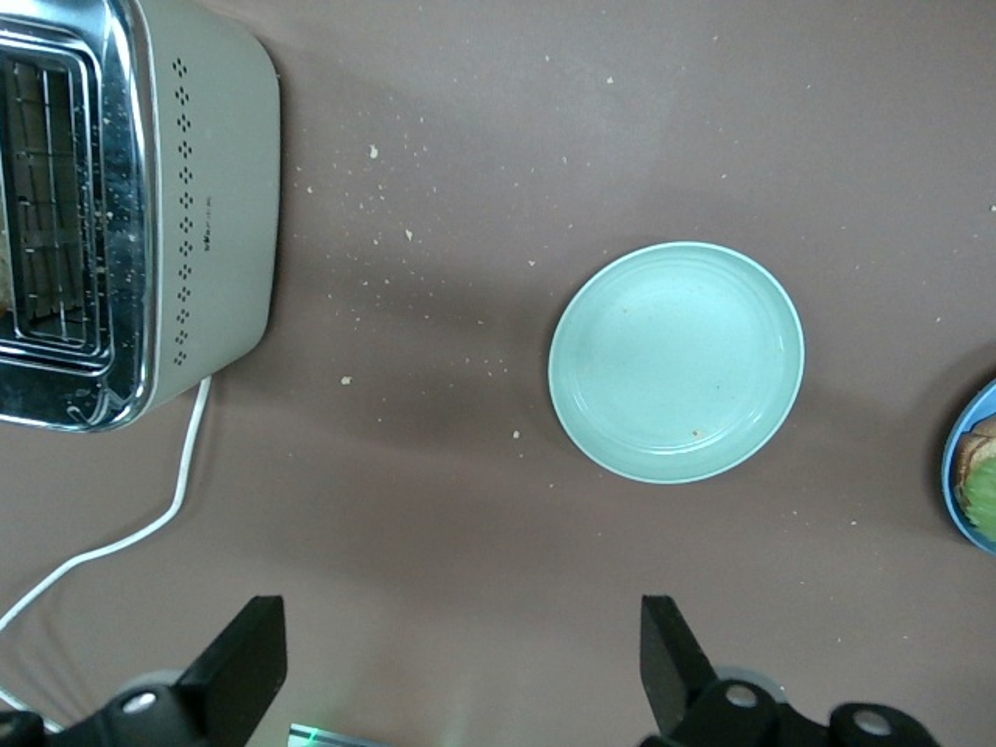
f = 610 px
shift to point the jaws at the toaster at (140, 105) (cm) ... left: 16.2 and up: 18.2
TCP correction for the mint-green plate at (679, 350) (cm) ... right: 15.1 and up: 5.8
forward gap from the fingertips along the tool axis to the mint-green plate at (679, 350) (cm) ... 32.9
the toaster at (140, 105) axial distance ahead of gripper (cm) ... 13.5
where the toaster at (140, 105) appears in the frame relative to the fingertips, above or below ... above
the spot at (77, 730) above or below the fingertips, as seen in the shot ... below
